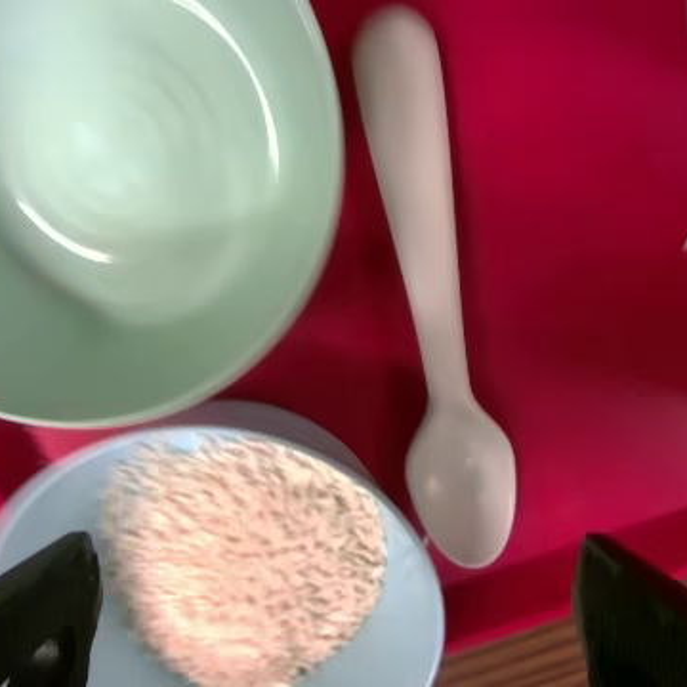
<question>Assuming grippers parked at each side edge of the image and the closer one picks things up, will the left gripper pick up the white spoon near (462, 458)?</question>
<answer>no</answer>
<question>If the arm must stay on the far side of the rice near (241, 527) from the white spoon near (462, 458), which side of the rice near (241, 527) should it be on, right or left?</question>
<answer>left</answer>
